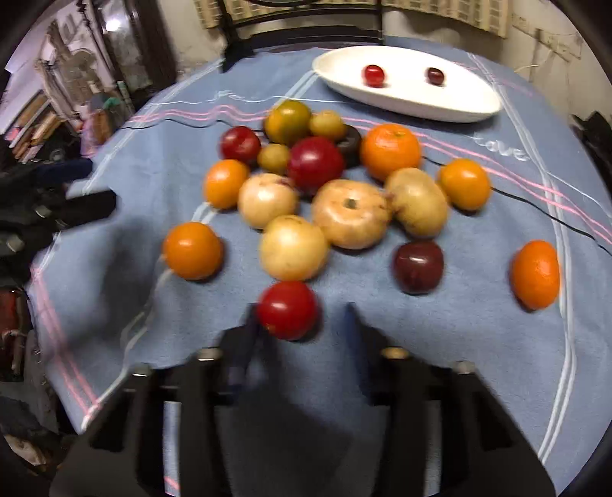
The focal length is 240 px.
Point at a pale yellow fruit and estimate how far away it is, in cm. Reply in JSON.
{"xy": [294, 247], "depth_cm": 11.7}
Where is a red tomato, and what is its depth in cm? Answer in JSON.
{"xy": [287, 309], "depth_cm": 10.8}
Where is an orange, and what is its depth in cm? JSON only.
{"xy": [389, 147], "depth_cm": 14.0}
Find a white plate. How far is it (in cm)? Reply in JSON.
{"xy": [466, 99], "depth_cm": 21.2}
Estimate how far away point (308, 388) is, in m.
0.108
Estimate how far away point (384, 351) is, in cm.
7.9
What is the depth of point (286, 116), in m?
0.161
